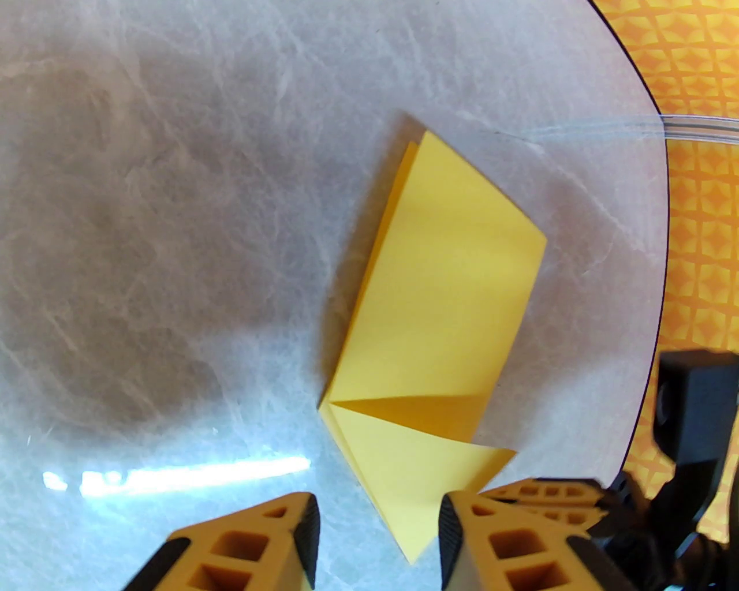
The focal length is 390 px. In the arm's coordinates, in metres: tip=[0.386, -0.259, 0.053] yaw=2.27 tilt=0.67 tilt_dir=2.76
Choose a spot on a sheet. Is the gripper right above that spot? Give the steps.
Sheet: pixel (450, 288)
Where the gripper would land: (273, 425)
Gap right in the image ~ 0.079 m
Gap up in the image ~ 0.042 m
Image right, in the arm's axes = (cos(yaw), sin(yaw)) = (cos(2.27), sin(2.27)) = (-0.644, 0.765)
Image up, in the arm's axes = (-sin(yaw), cos(yaw)) = (-0.765, -0.644)
Move = gap right * image right + gap up * image up = 0.079 * (-0.644, 0.765) + 0.042 * (-0.765, -0.644) = (-0.083, 0.033) m
New position = tip + move = (0.386, -0.259) + (-0.083, 0.033) = (0.303, -0.226) m
Length of the move = sqrt((-0.083)**2 + 0.033**2) = 0.089 m
Lined up (within 0.02 m)? 0.089 >= 0.02, so no
